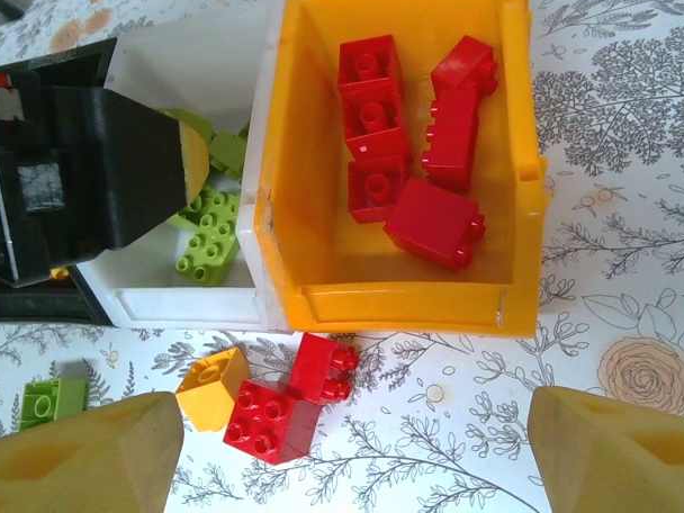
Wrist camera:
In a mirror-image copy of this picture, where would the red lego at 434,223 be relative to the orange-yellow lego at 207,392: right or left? left
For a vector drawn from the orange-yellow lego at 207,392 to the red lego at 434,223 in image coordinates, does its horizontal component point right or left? right
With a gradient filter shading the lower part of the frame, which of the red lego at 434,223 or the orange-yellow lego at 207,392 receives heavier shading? the orange-yellow lego
